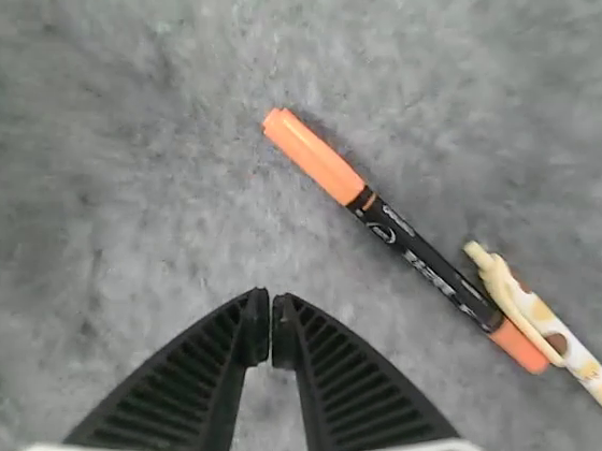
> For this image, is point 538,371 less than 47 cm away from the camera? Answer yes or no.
Yes.
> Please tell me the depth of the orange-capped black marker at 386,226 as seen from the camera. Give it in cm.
Roughly 17.8 cm from the viewpoint.
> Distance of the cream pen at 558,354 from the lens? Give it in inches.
7.4 in from the camera.
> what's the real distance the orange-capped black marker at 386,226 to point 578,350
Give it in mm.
It's about 94 mm.
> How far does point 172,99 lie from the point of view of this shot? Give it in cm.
Depth: 17.8 cm.
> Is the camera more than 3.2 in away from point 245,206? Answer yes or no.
Yes.
